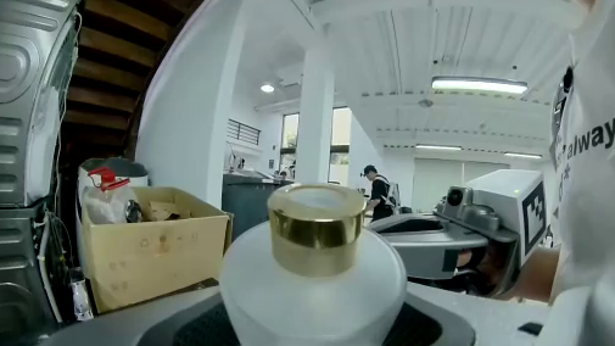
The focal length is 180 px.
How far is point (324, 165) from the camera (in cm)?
166.4
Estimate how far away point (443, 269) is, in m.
0.121
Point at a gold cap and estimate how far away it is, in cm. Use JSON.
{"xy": [314, 218], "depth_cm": 6.4}
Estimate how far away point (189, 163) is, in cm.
100.6
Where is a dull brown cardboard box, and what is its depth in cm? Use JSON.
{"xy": [160, 247], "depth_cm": 50.7}
